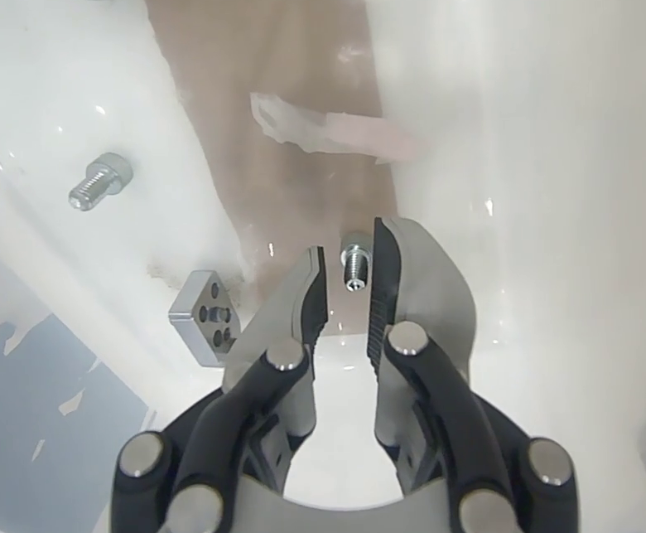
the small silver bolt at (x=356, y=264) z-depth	13 centimeters
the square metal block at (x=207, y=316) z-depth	16 centimeters
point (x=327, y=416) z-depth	24 centimeters
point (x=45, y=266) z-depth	18 centimeters
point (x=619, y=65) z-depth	10 centimeters
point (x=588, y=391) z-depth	20 centimeters
